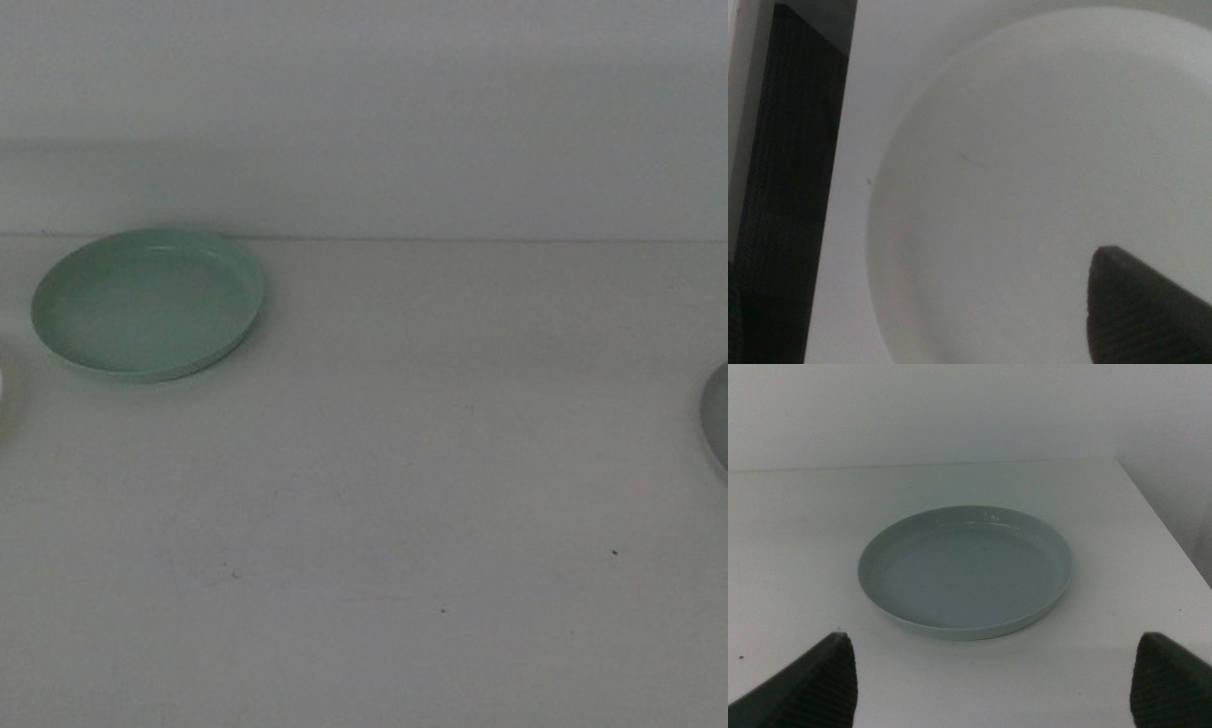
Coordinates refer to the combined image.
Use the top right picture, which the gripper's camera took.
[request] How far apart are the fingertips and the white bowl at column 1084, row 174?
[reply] approx. 14.8 centimetres
